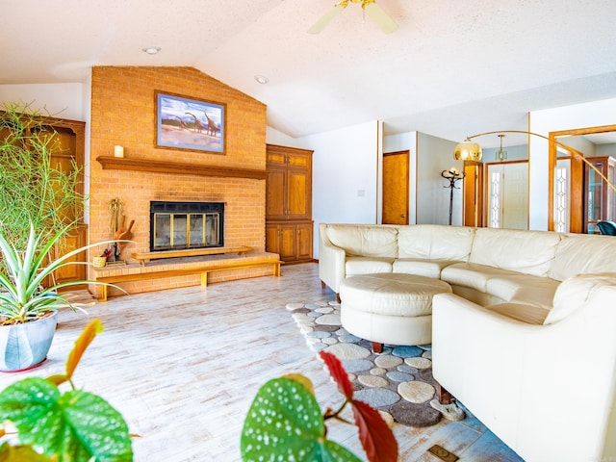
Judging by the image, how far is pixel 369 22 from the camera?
11.7ft

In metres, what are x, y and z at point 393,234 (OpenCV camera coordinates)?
(1.11, 0.04, 4.66)

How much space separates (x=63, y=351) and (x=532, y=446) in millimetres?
2985

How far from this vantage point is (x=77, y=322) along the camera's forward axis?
3355 millimetres

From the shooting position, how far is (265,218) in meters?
6.11

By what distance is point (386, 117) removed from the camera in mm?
5625

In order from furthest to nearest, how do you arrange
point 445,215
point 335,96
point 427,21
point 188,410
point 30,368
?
point 445,215 → point 335,96 → point 427,21 → point 30,368 → point 188,410

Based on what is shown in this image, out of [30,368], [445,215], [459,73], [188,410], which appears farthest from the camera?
[445,215]

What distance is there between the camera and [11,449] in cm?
33

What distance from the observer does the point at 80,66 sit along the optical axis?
423 centimetres

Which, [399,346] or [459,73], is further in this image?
[459,73]

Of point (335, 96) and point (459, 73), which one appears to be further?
point (335, 96)

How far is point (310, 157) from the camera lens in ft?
22.6

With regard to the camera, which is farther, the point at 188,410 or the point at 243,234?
the point at 243,234

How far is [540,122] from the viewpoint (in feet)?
15.9

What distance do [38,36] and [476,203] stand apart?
7515mm

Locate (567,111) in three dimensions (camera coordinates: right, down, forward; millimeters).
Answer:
(3319, -1533, 4594)

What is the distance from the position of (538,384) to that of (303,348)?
1715mm

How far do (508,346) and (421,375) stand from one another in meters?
1.01

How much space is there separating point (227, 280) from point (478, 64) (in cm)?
416

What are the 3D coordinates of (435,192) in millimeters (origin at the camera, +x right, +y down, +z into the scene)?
(2381, -710, 6703)

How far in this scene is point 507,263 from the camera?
11.8ft

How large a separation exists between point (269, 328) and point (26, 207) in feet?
6.72
